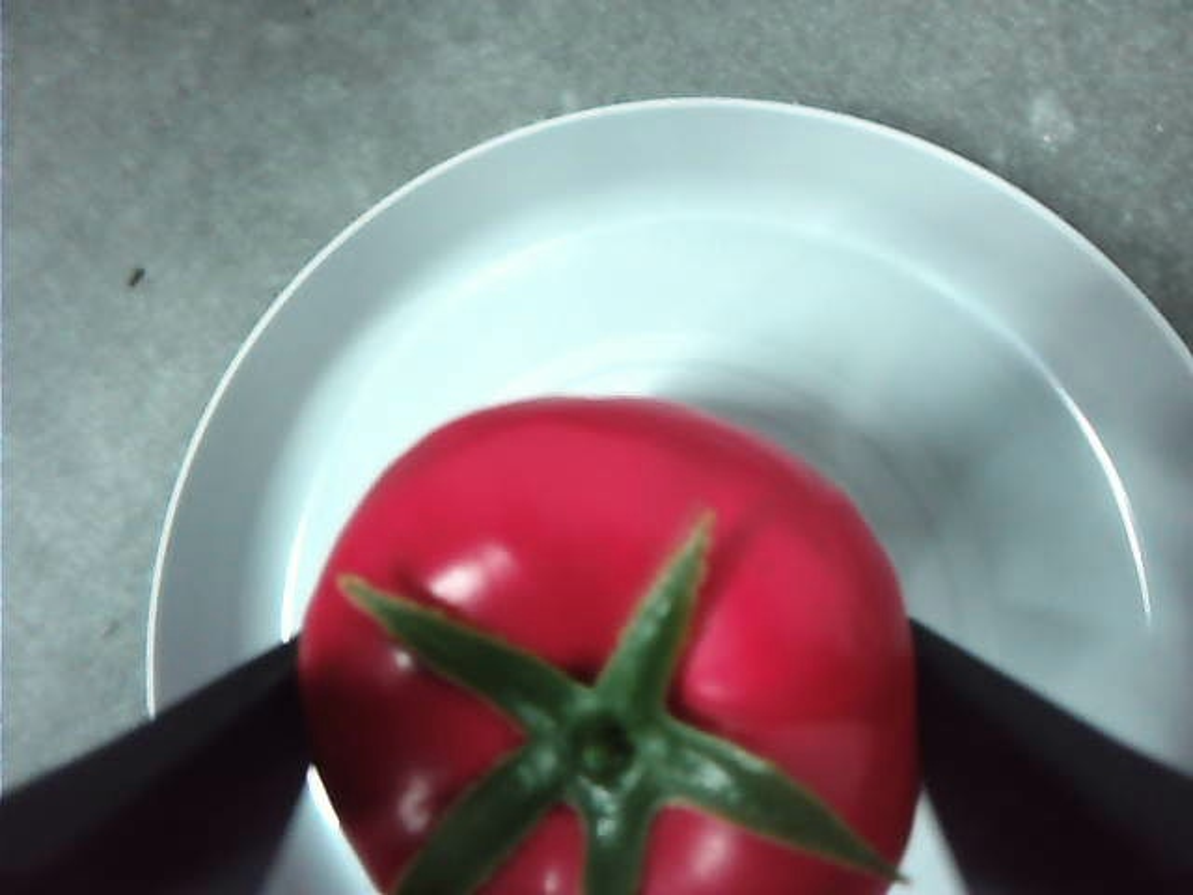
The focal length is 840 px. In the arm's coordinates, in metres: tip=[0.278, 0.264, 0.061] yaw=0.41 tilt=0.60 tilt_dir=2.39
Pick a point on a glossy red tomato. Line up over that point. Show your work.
Glossy red tomato: at (616, 580)
Where the gripper would land: (618, 646)
Offset right in the image ≈ 0.007 m
Offset up in the image ≈ 0.009 m
Image right, in the arm's axes = (cos(yaw), sin(yaw)) = (cos(0.41), sin(0.41)) = (0.917, 0.399)
Image up, in the arm's axes = (-sin(yaw), cos(yaw)) = (-0.399, 0.917)
Move = offset right × image right + offset up × image up = 0.007 × (0.917, 0.399) + 0.009 × (-0.399, 0.917) = (0.003, 0.011) m
Goal = tip + move = (0.278, 0.264) + (0.003, 0.011) = (0.281, 0.275) m
Distance to move = √(0.003² + 0.011²) = 0.011 m
Lined up already (within 0.02 m)? 0.011 < 0.02, so yes
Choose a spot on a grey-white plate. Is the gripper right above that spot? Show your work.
Grey-white plate: at (746, 245)
Where the gripper would land: (618, 646)
Offset right in the image ≈ 0.018 m
Offset up in the image ≈ 0.071 m
Image right, in the arm's axes = (cos(yaw), sin(yaw)) = (cos(0.41), sin(0.41)) = (0.917, 0.399)
Image up, in the arm's axes = (-sin(yaw), cos(yaw)) = (-0.399, 0.917)
Move = offset right × image right + offset up × image up = 0.018 × (0.917, 0.399) + 0.071 × (-0.399, 0.917) = (-0.012, 0.072) m
Goal = tip + move = (0.278, 0.264) + (-0.012, 0.072) = (0.266, 0.336) m
Distance to move = √((-0.012)² + 0.072²) = 0.073 m
Lined up (within 0.02 m)? 0.073 ≥ 0.02, so no
